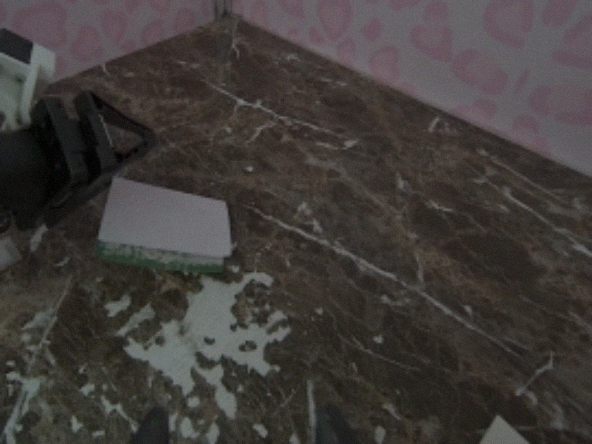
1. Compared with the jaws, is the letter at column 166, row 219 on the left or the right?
Confirmed: left.
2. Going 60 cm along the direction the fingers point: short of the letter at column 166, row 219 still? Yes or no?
no
